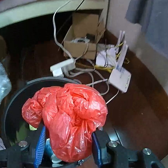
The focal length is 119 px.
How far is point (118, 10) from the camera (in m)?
0.598
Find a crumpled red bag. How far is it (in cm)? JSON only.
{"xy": [69, 118], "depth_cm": 9.1}
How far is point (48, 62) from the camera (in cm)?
72.3
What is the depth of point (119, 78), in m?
0.568
